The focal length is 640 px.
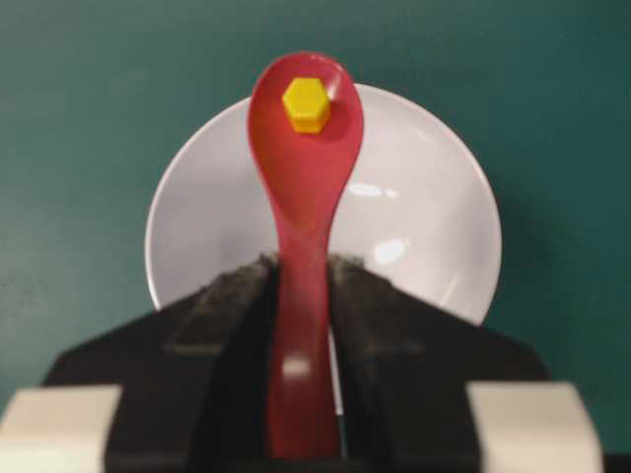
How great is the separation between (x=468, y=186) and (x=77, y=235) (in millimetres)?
214

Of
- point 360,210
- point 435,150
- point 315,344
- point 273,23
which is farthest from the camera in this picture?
point 273,23

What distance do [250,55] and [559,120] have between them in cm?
18.6

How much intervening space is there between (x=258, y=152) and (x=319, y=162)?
0.057 ft

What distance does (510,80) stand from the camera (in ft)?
1.229

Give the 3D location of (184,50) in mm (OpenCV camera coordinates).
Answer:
(-78, -121, 396)

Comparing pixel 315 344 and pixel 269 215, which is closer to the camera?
pixel 315 344

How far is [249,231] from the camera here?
0.332m

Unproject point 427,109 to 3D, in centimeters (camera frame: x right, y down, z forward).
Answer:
(6.7, -7.9, 37.1)

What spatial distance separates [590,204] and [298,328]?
9.63 inches

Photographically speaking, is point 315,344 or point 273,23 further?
point 273,23

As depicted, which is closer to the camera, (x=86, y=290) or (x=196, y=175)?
(x=196, y=175)

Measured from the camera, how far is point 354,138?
0.590 ft

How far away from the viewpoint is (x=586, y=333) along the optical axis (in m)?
0.321

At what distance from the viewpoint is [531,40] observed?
0.383 m

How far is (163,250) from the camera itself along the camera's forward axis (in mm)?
287

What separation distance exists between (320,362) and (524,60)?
28.9 cm

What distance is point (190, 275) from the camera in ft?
0.978

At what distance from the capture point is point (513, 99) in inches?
14.57

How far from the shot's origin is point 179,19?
405mm

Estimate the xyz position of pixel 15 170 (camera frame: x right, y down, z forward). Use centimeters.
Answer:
(-17.4, -4.4, 37.5)

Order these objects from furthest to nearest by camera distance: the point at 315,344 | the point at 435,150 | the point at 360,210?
the point at 360,210, the point at 435,150, the point at 315,344

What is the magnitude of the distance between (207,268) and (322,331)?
160 millimetres
